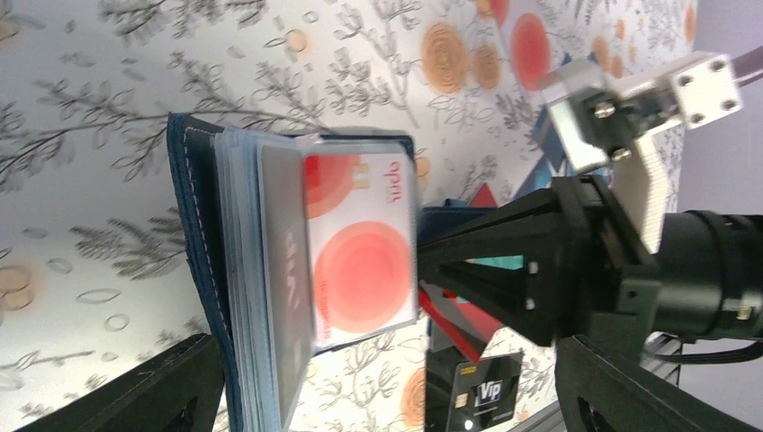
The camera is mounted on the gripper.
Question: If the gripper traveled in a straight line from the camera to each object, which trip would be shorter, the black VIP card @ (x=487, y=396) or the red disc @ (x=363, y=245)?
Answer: the red disc

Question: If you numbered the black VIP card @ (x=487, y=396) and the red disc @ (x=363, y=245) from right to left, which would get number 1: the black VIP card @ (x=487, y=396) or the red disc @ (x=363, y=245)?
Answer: the black VIP card

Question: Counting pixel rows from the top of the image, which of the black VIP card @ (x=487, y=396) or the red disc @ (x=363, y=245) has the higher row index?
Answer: the black VIP card

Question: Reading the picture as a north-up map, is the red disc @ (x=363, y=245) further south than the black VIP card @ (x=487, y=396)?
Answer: no

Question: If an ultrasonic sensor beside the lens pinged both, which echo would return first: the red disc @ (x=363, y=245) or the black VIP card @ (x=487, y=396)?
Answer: the red disc

